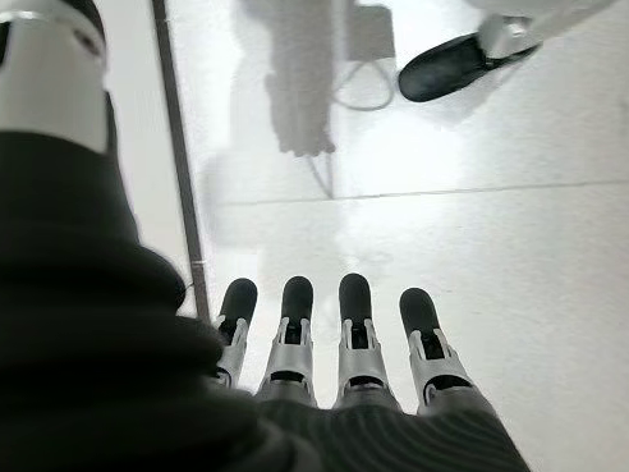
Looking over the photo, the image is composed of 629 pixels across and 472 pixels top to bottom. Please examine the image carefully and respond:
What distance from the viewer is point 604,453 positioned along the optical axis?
71.2 centimetres

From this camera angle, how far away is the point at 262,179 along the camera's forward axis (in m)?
0.665

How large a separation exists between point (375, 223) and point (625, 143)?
1.247ft

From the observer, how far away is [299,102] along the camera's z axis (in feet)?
2.058

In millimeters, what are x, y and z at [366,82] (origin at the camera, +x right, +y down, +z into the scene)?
(81, -239, 613)

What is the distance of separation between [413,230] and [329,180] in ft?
0.532

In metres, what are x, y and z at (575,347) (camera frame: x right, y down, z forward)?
(0.426, 0.179, 0.688)

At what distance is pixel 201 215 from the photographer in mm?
676

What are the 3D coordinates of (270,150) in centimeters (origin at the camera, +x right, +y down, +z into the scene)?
(-7.3, -14.2, 65.1)

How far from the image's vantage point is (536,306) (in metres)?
0.678

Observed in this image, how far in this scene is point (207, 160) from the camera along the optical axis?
65.3 centimetres

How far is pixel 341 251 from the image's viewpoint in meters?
0.686

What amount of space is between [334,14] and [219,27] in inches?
6.95

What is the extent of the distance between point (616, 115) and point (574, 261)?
8.87 inches

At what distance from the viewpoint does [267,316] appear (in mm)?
708

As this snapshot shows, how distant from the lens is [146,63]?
496 millimetres

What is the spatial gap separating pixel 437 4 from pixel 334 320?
0.517 metres

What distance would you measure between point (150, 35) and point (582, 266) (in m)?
0.715
